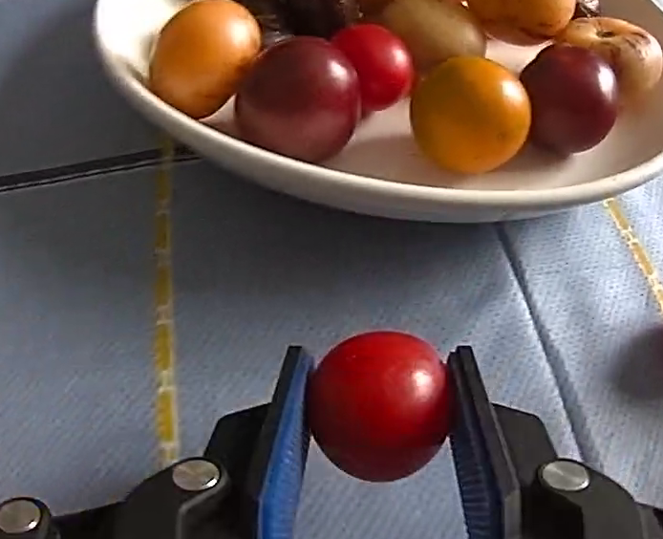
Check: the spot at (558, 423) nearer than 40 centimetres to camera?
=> Yes
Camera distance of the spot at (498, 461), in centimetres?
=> 8.4 centimetres
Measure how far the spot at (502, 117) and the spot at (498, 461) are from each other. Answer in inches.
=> 4.5 inches
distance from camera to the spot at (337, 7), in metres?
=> 0.206 metres
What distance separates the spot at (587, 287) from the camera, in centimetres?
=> 17.6 centimetres
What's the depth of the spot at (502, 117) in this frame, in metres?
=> 0.167 metres
